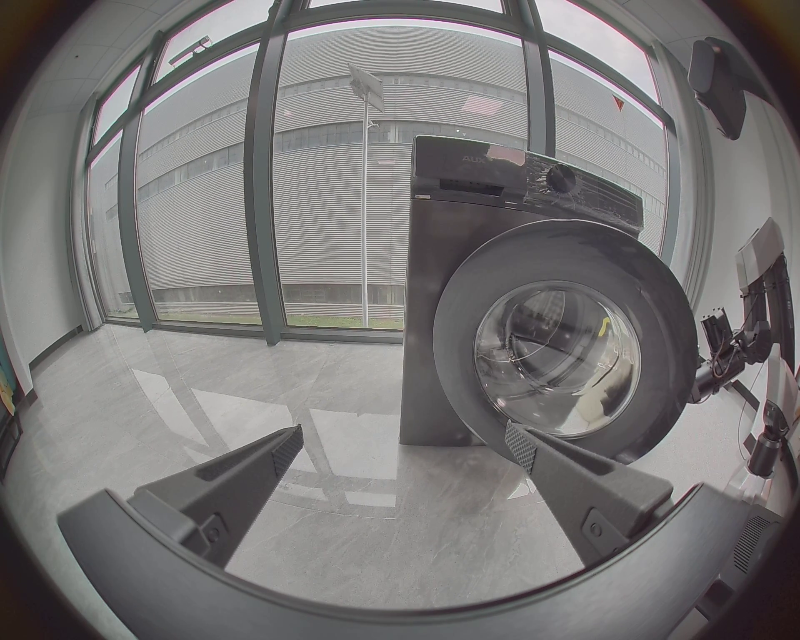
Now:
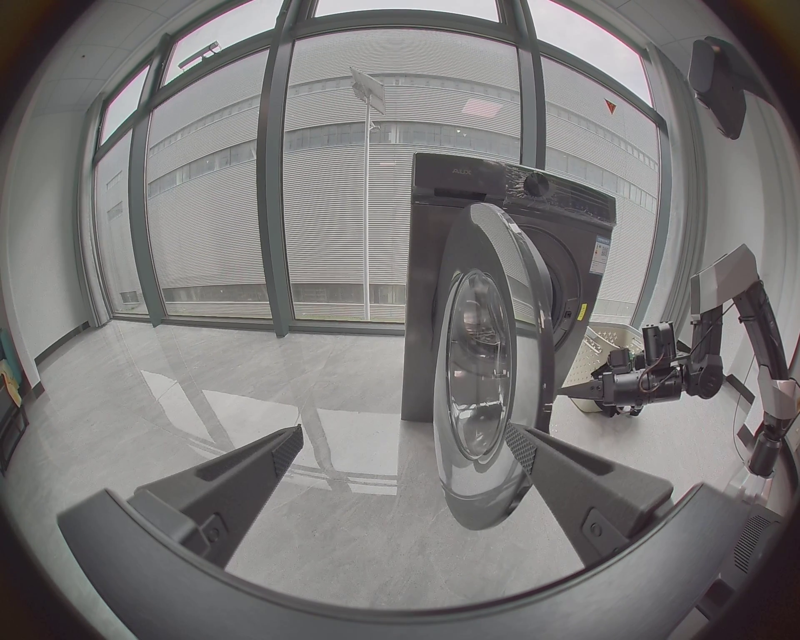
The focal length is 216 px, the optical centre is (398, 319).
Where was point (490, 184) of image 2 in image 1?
[508, 175]
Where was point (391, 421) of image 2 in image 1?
[388, 444]
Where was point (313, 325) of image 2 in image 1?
[306, 332]
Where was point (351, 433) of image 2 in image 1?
[345, 458]
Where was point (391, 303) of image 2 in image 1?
[391, 303]
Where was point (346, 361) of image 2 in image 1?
[341, 373]
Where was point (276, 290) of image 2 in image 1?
[265, 296]
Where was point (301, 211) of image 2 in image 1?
[298, 211]
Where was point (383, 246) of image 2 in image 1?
[382, 246]
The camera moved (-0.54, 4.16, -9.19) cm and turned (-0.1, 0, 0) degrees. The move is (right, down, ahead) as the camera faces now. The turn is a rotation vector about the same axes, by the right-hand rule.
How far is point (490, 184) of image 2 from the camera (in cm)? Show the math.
Match in image 1: (508, 175)
Lens distortion: too large to triangulate
Depth by eye ≈ 41.6 cm
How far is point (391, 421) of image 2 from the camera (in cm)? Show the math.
Match in image 1: (388, 444)
Lens distortion: too large to triangulate
Depth by eye ≈ 76.3 cm
